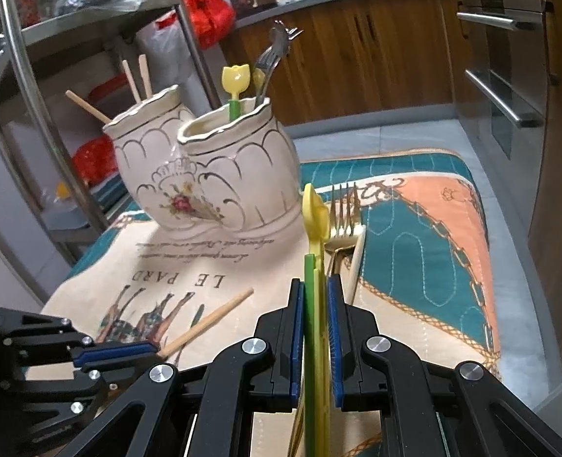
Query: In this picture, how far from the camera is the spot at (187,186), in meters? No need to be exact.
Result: I'd say 0.23 m.
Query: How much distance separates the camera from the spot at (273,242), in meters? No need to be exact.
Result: I'd estimate 0.24 m.
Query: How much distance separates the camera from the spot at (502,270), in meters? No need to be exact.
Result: It's about 0.64 m away.
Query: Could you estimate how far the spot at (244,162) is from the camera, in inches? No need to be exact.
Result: It's 8 in away.
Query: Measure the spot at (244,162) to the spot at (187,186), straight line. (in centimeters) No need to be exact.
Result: Roughly 6 cm in a straight line.
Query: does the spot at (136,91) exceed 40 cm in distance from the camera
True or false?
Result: False
